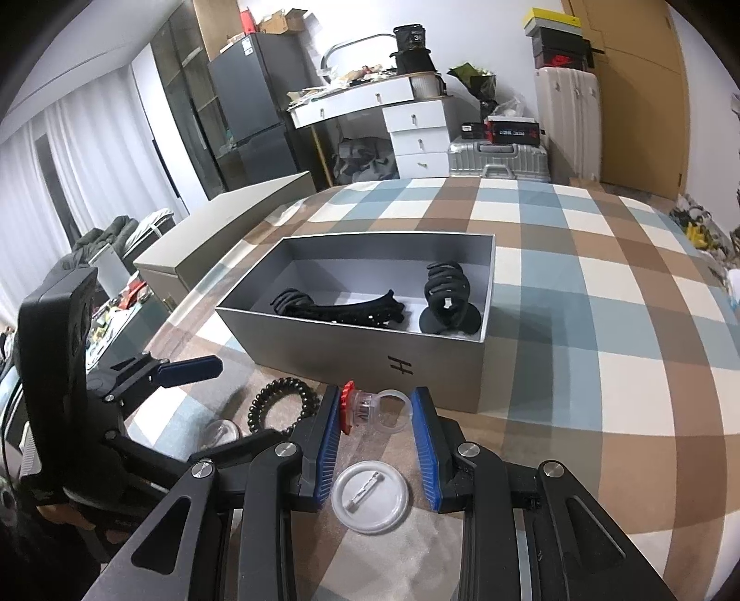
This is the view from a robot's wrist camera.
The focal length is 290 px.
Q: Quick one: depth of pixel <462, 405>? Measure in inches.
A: 6.0
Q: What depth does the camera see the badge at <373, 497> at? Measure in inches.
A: 5.2
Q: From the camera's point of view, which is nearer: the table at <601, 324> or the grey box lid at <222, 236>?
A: table
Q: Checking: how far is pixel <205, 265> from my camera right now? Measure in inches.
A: 15.7
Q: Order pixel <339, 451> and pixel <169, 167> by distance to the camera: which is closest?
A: pixel <339, 451>
